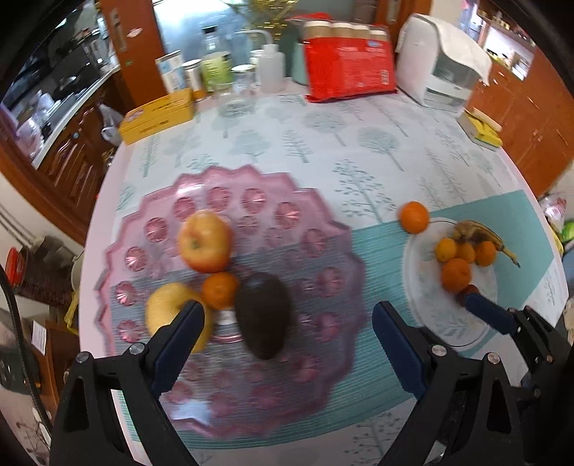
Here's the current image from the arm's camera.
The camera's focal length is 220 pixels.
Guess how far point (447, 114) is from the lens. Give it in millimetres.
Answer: 454mm
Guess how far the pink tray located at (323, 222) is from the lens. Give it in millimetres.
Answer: 210mm
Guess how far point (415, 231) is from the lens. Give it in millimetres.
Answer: 258mm
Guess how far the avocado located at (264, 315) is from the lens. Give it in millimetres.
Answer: 176mm
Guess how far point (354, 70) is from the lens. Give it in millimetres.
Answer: 364mm
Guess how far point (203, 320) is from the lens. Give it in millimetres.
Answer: 109mm
